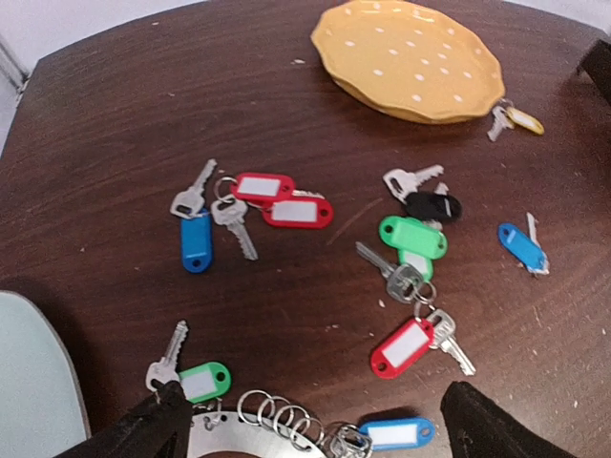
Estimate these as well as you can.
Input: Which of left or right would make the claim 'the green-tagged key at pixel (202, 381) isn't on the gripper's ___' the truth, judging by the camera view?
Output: Right
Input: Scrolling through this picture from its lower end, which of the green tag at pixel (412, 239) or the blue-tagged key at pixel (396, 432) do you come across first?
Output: The blue-tagged key
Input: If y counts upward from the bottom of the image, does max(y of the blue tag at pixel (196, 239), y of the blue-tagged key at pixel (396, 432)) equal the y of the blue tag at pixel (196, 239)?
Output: Yes
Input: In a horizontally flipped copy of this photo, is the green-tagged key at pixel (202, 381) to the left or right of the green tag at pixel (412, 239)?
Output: Right
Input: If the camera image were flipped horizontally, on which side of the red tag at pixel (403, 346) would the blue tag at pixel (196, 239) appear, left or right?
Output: Right
